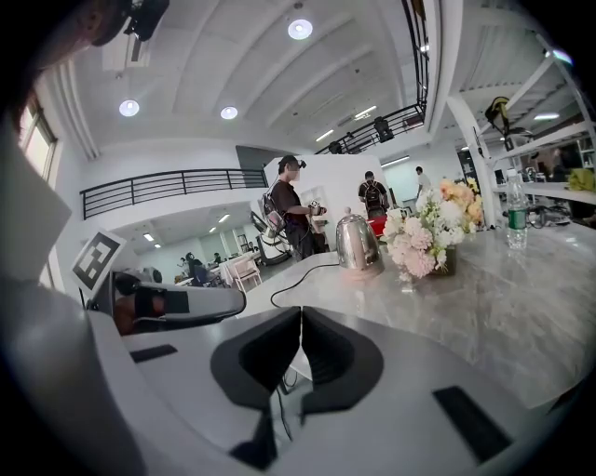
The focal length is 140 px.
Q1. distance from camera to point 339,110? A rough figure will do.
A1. 532 centimeters

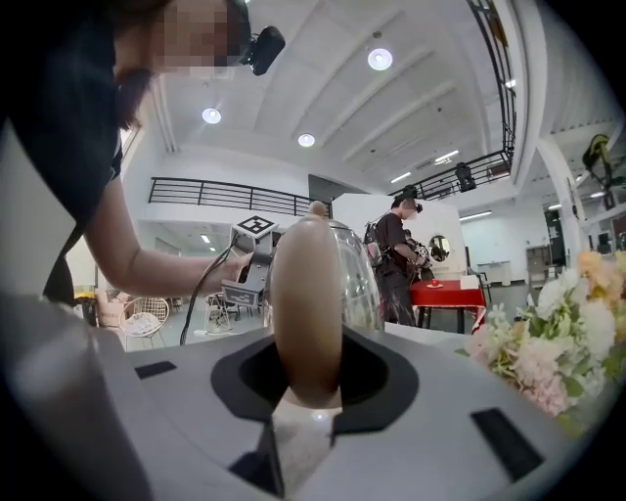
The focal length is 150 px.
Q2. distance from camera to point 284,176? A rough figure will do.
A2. 497 centimeters

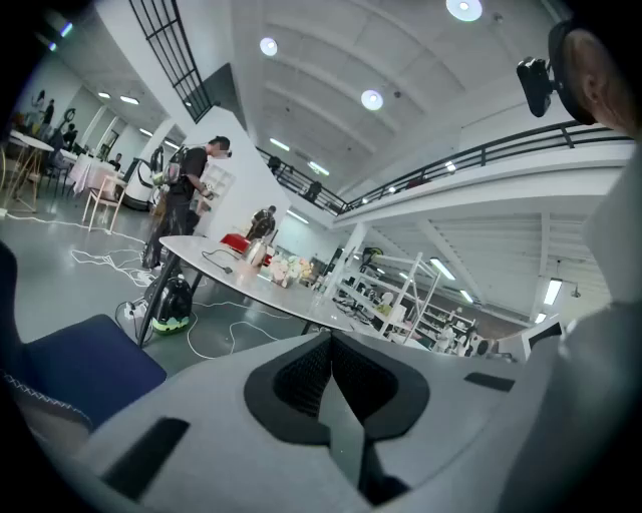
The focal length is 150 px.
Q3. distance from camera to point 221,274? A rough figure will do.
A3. 60 centimeters

